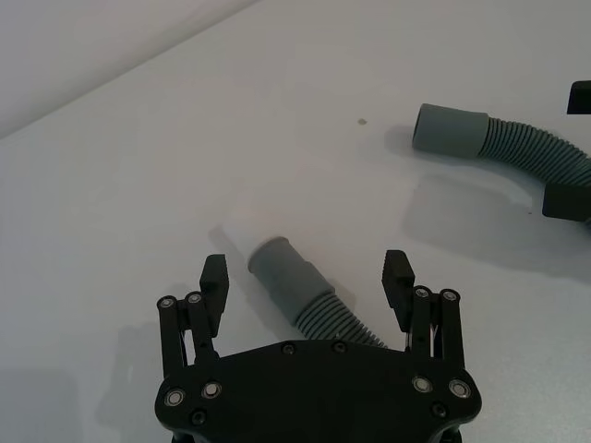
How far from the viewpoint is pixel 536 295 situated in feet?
0.656

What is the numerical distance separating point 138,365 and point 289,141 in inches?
6.53

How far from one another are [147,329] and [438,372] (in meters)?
0.159

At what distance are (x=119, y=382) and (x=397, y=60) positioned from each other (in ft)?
0.992

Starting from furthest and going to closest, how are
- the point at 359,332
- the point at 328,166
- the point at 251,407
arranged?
the point at 328,166
the point at 359,332
the point at 251,407

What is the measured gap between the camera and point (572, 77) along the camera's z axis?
308 millimetres

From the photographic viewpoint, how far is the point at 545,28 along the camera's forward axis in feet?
1.133

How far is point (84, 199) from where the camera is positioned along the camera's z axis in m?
0.241

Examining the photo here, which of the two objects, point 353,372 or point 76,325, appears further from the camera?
point 76,325

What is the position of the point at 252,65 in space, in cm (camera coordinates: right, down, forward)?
(-3.5, -13.1, 29.9)

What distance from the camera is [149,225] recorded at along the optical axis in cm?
23.3

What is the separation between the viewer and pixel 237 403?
9.7 centimetres

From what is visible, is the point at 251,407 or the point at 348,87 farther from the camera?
the point at 348,87

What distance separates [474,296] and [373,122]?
0.138 meters

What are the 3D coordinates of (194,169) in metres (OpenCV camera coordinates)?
(-0.069, -0.037, 0.250)

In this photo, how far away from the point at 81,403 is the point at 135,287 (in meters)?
0.064

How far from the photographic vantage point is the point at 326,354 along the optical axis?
0.110 metres

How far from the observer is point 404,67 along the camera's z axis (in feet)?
0.968

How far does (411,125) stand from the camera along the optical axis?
263mm

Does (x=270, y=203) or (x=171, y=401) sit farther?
(x=270, y=203)

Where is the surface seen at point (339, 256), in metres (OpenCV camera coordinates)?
(0.026, 0.019, 0.208)

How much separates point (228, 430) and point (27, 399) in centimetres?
15.5

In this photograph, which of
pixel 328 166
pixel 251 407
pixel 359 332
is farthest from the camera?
pixel 328 166
